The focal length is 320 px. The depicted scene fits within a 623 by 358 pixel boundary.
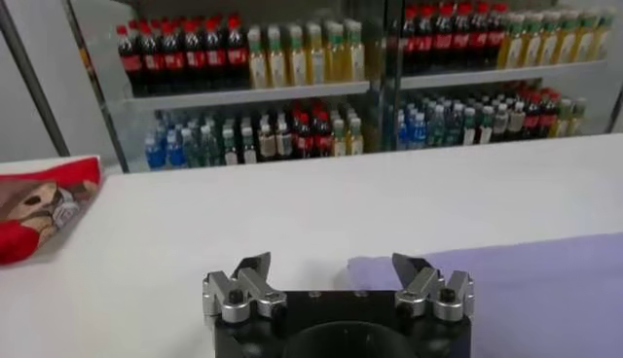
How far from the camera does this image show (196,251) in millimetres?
311

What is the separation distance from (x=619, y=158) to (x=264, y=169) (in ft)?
1.589

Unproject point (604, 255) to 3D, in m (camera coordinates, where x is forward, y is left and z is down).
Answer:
(0.282, -0.260, 0.063)

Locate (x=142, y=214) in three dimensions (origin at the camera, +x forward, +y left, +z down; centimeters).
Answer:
(36.8, 19.5, 3.5)

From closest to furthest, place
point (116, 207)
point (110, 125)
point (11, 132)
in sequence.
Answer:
point (116, 207)
point (110, 125)
point (11, 132)

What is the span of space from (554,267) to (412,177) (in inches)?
7.07

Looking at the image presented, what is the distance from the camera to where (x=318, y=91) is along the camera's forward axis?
1.170m

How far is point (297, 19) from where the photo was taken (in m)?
1.353

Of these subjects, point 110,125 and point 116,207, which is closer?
point 116,207

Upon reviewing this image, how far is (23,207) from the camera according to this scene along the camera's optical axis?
13.08 inches

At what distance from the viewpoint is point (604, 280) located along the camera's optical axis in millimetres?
259

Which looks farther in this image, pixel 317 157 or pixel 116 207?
pixel 317 157

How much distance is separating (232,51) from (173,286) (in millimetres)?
1010

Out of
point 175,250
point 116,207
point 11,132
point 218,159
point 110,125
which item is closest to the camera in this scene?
point 175,250

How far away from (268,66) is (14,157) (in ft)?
5.485

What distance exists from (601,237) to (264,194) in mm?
348

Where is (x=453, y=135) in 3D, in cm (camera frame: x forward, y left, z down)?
(133.9, -59.2, -20.3)

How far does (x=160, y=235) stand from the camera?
33.4 cm

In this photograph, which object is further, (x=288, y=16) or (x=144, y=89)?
(x=288, y=16)

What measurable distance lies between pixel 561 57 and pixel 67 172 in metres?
1.629

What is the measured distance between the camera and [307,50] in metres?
1.148

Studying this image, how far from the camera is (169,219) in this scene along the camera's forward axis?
0.359 metres

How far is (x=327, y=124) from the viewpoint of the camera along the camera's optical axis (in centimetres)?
127.1
